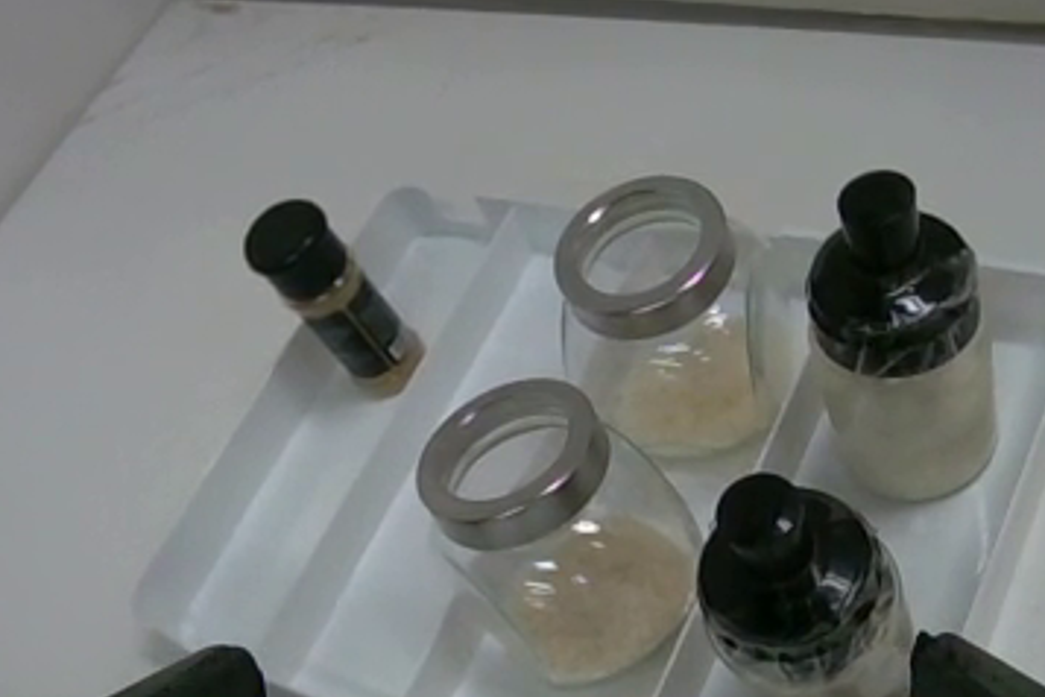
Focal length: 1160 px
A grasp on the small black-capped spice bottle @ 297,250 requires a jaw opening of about 3.4 centimeters.
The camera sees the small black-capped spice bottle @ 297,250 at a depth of 50.0 centimeters.
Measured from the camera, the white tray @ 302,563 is 55.2 centimeters away.
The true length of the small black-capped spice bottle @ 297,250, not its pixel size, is 10.7 centimeters.
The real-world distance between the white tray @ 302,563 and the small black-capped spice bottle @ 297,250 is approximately 14.8 centimeters.
